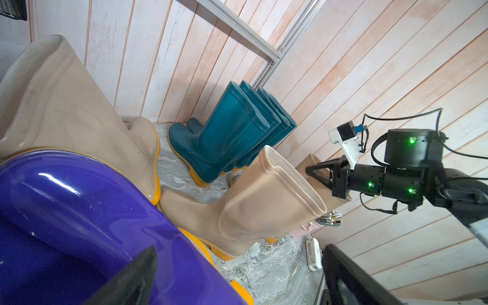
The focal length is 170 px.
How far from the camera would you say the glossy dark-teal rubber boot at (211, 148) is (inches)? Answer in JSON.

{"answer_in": 18.9}

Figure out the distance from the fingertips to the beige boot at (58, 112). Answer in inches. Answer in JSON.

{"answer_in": 8.9}

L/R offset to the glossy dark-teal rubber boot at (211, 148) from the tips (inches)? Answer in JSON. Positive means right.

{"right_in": -3.2}

